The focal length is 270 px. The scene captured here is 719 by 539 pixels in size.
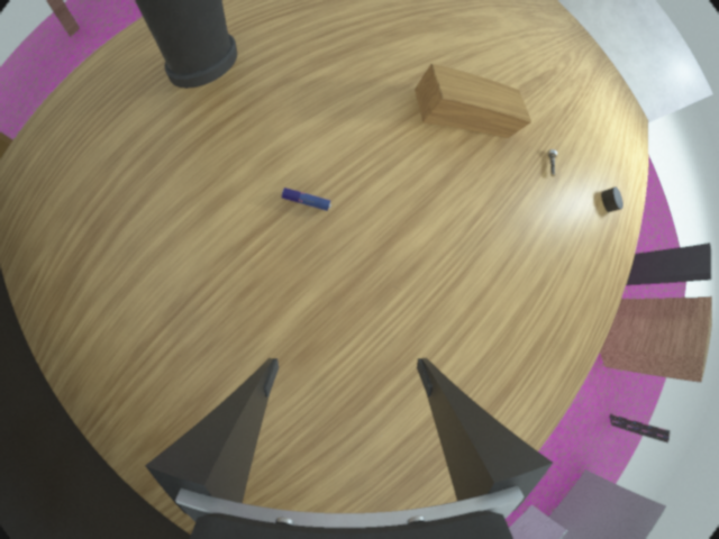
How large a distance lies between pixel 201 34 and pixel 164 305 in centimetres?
26.1

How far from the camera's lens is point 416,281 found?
0.259 meters

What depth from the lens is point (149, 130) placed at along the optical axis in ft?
0.684

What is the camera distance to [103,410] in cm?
17.4

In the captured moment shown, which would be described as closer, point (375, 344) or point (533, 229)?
point (375, 344)

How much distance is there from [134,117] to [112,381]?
11.37 inches

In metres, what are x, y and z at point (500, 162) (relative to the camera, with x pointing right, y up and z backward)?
(0.178, 0.136, -0.298)

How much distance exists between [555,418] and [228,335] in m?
0.449

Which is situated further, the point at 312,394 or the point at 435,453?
the point at 435,453

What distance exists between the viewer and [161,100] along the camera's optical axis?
0.696 feet

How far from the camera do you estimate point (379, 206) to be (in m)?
0.256

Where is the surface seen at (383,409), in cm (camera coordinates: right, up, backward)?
(2.3, -13.6, -24.2)

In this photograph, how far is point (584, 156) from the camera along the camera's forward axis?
0.356 m

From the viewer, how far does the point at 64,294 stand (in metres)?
0.173

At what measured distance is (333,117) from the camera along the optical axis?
253 mm

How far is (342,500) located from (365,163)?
1.174 feet
